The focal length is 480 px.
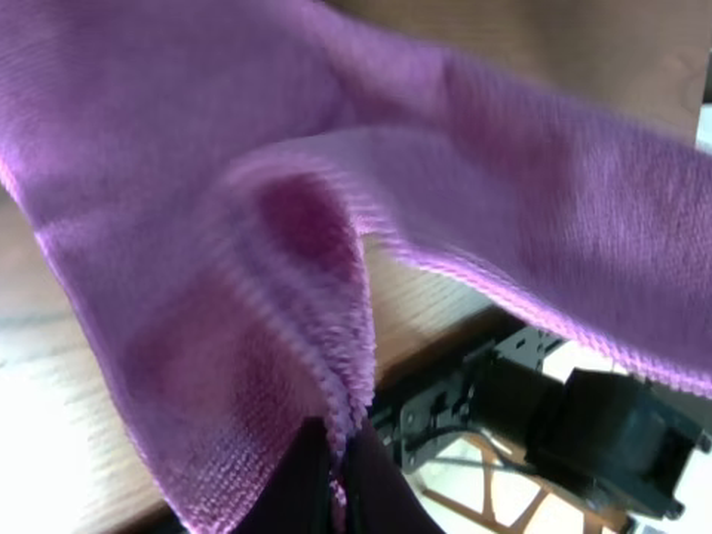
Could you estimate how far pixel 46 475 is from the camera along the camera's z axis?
0.732 ft

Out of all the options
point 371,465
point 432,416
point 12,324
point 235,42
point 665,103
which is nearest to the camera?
point 371,465

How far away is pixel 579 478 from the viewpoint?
1.026 feet

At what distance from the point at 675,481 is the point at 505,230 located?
22.9 centimetres

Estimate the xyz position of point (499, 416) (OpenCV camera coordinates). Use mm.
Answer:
(109, 114, 373)

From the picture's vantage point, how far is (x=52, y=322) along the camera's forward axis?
8.30 inches

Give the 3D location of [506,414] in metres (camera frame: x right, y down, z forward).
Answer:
(0.113, 0.111, 0.369)

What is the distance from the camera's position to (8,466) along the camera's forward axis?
0.692 ft

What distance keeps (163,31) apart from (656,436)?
0.354 metres

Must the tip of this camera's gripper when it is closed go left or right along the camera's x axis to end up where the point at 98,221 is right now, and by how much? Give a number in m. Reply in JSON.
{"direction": "left", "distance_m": 0.100}

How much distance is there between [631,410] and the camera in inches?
12.04

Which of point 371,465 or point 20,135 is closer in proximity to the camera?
point 371,465

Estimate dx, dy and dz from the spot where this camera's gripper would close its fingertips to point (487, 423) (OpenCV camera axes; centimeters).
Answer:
(10.9, 8.9, 28.8)

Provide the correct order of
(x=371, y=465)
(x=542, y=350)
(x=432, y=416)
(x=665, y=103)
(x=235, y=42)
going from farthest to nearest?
(x=665, y=103)
(x=542, y=350)
(x=432, y=416)
(x=235, y=42)
(x=371, y=465)

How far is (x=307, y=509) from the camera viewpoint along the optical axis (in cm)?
6.0

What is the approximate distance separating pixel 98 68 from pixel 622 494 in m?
0.362

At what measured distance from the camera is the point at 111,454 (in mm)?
242

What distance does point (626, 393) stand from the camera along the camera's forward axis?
0.310m

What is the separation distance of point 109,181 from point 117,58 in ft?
0.179

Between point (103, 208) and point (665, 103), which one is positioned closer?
point (103, 208)

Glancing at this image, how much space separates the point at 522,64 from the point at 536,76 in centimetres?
2.4

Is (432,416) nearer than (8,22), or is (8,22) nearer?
(8,22)

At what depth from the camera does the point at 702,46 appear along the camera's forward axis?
0.656m

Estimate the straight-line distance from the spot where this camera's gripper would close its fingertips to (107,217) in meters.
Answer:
0.149

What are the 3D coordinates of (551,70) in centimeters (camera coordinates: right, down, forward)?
(17.1, -17.4, 43.3)

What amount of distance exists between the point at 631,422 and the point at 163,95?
32.2 centimetres

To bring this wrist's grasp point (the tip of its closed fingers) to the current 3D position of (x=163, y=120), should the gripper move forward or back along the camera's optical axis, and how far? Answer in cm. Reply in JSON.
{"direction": "forward", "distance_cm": 11.7}
